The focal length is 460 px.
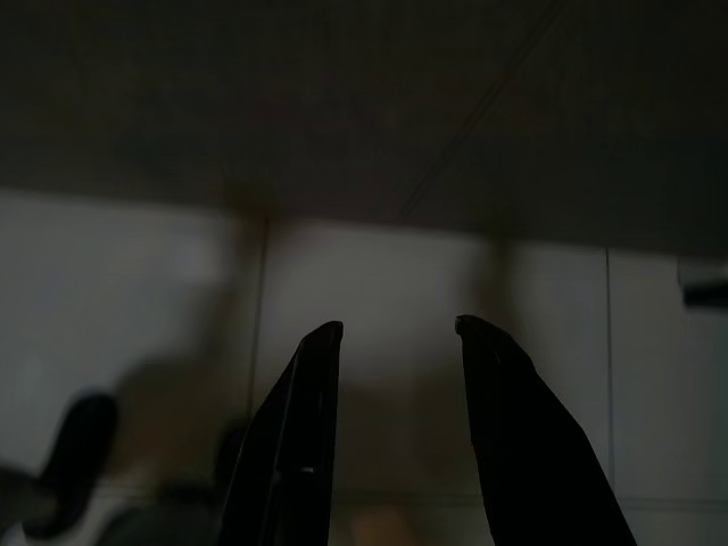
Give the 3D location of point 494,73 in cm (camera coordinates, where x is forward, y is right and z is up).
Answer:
(30.9, 8.7, 13.0)

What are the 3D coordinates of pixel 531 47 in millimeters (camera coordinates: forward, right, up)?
(282, 103, 135)

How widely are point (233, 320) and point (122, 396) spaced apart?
174 millimetres

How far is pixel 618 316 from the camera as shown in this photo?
79.9cm

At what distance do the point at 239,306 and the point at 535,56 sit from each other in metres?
0.495

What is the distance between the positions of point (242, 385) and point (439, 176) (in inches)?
15.10

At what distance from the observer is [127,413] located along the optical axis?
23.87 inches

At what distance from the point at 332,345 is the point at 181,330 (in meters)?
0.593

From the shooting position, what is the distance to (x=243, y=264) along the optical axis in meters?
0.661

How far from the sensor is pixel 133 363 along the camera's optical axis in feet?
2.029

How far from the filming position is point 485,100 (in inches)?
13.32

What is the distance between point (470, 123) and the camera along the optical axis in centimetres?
37.1

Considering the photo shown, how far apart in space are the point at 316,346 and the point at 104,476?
644 millimetres

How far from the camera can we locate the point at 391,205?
23.32 inches

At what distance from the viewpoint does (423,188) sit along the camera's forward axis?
0.521m

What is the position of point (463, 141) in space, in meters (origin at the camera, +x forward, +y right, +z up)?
(0.401, 0.087, 0.109)

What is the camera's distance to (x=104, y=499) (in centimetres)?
58.2
